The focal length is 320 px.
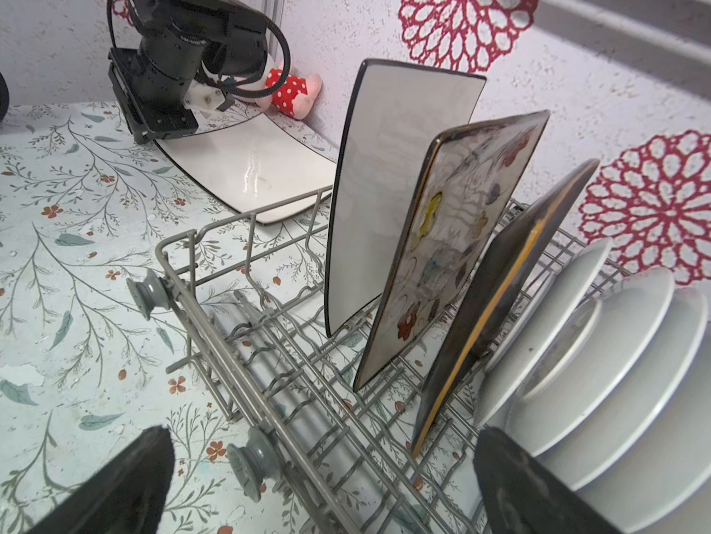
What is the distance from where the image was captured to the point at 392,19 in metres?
0.528

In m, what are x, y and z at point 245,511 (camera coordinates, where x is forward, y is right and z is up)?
(0.210, -0.075, -0.155)

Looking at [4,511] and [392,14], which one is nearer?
[4,511]

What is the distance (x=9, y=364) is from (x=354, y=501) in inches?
10.72

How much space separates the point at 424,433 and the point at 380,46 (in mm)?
568

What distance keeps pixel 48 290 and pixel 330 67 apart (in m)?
0.579

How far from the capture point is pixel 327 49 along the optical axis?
61.8 cm

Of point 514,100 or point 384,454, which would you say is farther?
point 514,100

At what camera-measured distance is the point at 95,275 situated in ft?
0.917

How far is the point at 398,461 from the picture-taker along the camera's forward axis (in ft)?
0.876

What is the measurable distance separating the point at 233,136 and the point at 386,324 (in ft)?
1.416

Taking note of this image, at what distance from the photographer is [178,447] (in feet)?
0.717

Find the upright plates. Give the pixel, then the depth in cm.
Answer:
[454, 243], 29.0 cm

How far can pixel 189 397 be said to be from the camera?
242mm

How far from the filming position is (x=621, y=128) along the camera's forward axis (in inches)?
16.32

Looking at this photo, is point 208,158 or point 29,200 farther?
point 208,158

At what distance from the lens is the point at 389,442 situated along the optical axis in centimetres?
27.4

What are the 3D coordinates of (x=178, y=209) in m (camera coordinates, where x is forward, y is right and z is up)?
(0.373, -0.219, 0.066)
